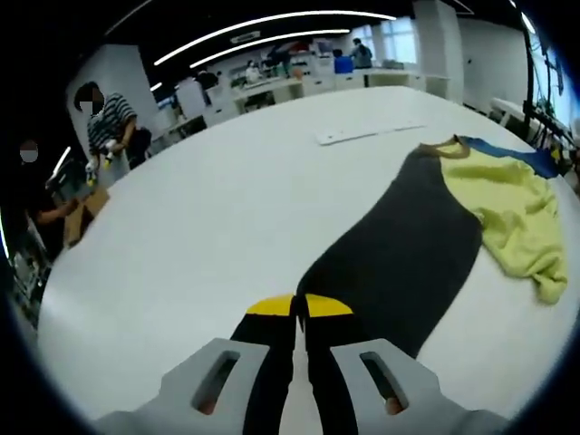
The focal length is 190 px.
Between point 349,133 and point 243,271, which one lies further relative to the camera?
point 349,133

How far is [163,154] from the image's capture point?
0.718m

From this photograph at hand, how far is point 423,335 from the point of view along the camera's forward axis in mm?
102

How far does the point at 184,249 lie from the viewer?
23.6 centimetres

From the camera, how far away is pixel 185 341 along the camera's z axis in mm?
140

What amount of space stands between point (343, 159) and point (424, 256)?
0.213 m

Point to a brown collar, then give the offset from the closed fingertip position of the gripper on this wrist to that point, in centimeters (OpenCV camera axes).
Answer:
[447, 147], offset (29.7, -18.2, 15.3)

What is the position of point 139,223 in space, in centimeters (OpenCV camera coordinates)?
(-36.4, 2.2, 32.8)

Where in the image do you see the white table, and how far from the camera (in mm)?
(227, 209), 278 mm

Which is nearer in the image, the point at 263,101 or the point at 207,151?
the point at 207,151

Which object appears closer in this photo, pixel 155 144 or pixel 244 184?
pixel 244 184

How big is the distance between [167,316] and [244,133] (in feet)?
1.776

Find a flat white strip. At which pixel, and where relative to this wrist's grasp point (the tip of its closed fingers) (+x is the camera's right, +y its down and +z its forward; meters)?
[367, 134], offset (0.152, -0.221, 0.245)

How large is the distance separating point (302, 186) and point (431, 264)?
0.201 metres

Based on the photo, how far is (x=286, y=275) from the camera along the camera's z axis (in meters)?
0.180

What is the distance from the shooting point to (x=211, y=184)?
13.85 inches

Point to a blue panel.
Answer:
(517, 157)

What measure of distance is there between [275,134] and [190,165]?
0.841 ft

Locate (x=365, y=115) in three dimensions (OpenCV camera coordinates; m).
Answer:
(0.190, -0.276, 0.466)

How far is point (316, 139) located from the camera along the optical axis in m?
0.394

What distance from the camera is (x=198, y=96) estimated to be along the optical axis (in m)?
1.702
